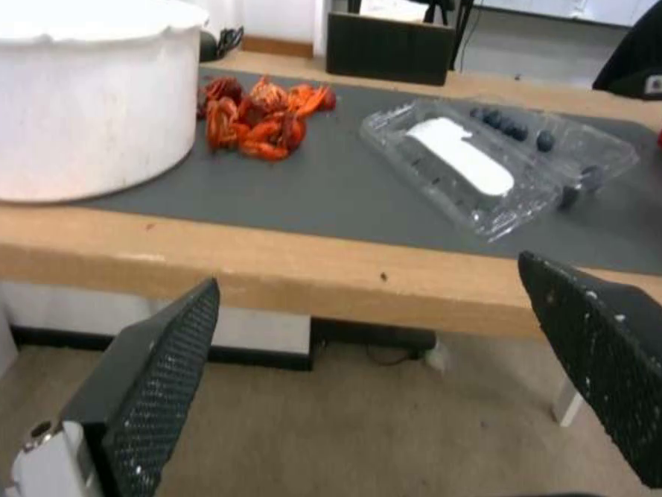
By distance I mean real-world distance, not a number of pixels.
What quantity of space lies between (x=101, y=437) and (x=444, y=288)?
0.21 m

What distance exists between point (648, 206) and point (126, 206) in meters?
0.48

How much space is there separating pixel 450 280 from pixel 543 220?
0.13m

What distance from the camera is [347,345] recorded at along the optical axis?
128.2cm

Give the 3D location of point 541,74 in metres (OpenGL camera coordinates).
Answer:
(1.660, 1.029, -2.799)

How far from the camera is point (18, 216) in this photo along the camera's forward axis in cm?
25.1

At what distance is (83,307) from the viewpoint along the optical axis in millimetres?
1133

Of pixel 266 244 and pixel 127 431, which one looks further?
pixel 266 244

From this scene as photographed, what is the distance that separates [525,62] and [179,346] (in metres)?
3.30

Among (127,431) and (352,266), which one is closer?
(127,431)

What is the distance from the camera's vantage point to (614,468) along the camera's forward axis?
1051mm

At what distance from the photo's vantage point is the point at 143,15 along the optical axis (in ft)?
1.25

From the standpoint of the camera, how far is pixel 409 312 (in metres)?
0.24

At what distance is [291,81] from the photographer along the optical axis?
58.6 centimetres

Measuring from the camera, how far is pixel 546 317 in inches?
4.06

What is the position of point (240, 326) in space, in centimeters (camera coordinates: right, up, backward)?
(-28.5, -18.5, -114.7)

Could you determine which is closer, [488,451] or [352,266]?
[352,266]

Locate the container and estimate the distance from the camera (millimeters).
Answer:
[500, 163], 329 millimeters
